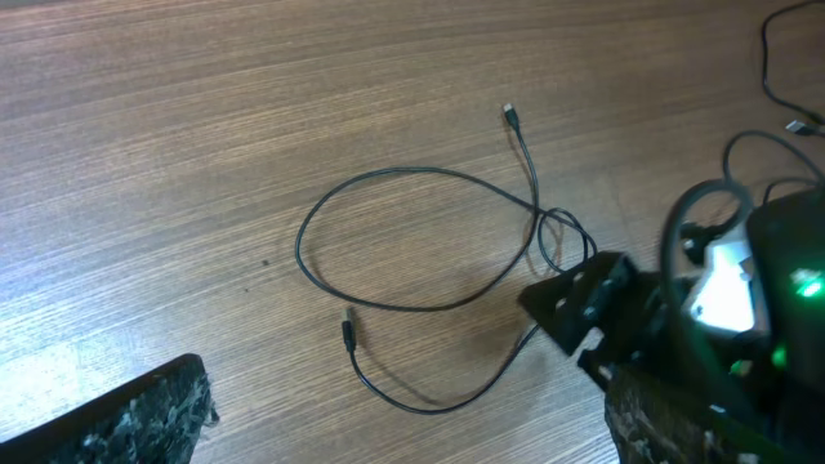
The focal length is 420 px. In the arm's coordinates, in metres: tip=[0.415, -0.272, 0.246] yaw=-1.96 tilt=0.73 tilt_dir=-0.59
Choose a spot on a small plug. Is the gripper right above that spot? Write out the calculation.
Small plug: pixel (348, 326)
Where the gripper would land: (356, 351)
Offset right in the image ≈ -0.007 m
Offset up in the image ≈ 0.020 m
Image right, in the arm's axes = (cos(yaw), sin(yaw)) = (cos(-1.96), sin(-1.96)) = (-0.379, -0.925)
Image up, in the arm's axes = (-sin(yaw), cos(yaw)) = (0.925, -0.379)
Move = offset right × image right + offset up × image up = -0.007 × (-0.379, -0.925) + 0.020 × (0.925, -0.379) = (0.021, -0.001) m
Target = tip + move = (0.415, -0.272) + (0.021, -0.001) = (0.436, -0.273) m
Length of the move = √(0.021² + (-0.001)²) = 0.021 m
Lined up (within 0.02 m)? 0.021 ≥ 0.02, so no
